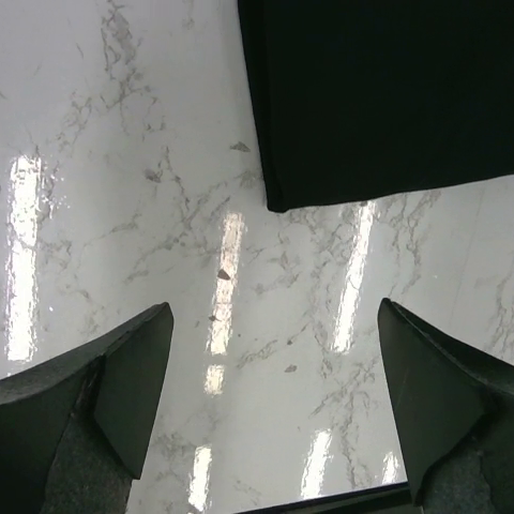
the black cloth at <382, 99> left-right offset from the gripper axis: right: 8.1 centimetres
fingers to the black cloth at <382, 99> forward along the gripper's axis: 21.2 centimetres
